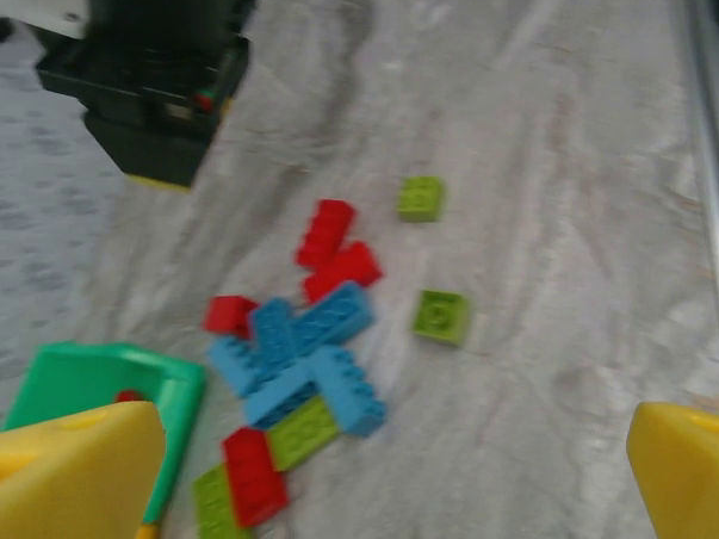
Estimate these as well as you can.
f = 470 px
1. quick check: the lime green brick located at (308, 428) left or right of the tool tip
Left, no doubt.
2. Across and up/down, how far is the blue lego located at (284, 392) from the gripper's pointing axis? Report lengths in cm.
The in-plane displacement from the gripper axis to the blue lego located at (284, 392) amounts to 7.7 cm to the left and 16.3 cm down.
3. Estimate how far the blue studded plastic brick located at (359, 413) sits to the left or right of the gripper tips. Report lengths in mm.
21 mm to the left or so.
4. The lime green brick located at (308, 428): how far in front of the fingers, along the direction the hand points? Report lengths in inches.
7.2 in in the pointing direction.
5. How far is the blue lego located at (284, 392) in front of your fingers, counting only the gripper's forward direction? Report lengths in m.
Roughly 0.189 m ahead of the tips.
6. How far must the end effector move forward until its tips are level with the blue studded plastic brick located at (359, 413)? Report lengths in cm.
Estimated 15.6 cm.
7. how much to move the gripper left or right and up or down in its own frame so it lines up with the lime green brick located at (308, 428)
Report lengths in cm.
It's 6.1 cm to the left and 19.0 cm down.
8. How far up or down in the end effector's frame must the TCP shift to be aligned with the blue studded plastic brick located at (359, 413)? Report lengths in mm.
It's 149 mm down.
